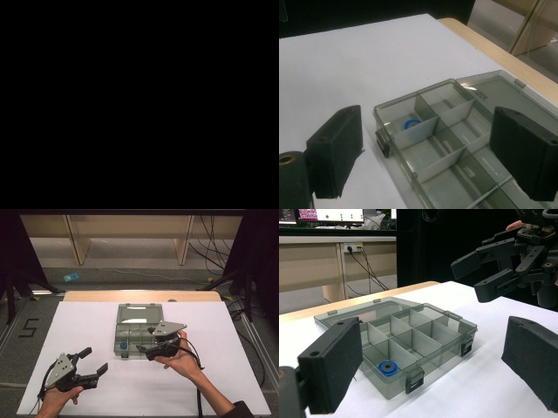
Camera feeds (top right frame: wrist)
- depth reading for the box at 399,101 (cm): 25.0
- true distance the surface at 305,90 to the box at 399,101 (cm): 16.1
- camera-to-surface at 490,191 distance (cm): 18.1
